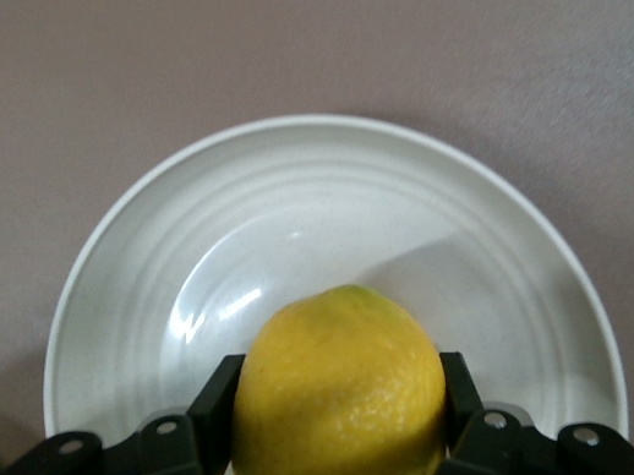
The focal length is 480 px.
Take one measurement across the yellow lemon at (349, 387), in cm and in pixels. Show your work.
Actual span ≈ 5.6 cm
Edge pixels: (238, 387), (444, 387)
Span in pixels = 444 − 238 = 206 px
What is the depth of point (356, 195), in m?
0.171
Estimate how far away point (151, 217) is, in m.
0.175
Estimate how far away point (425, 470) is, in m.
0.115
